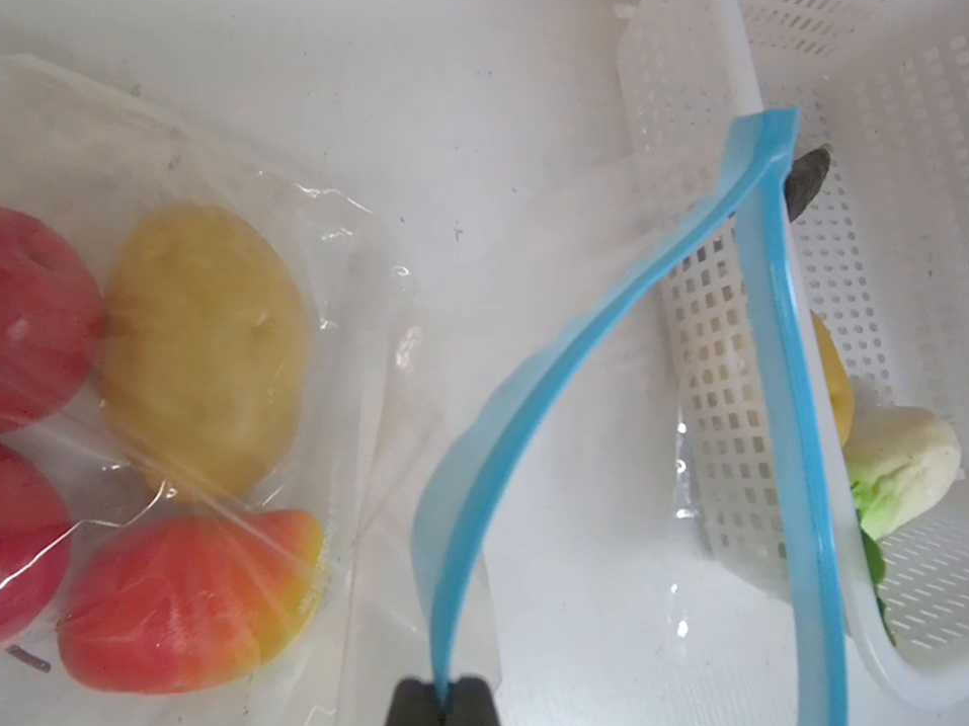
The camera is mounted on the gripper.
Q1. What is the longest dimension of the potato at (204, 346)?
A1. Best guess, 9.0 cm.

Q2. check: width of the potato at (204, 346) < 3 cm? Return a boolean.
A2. false

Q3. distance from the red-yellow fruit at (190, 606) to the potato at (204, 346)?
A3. It's about 7.4 cm.

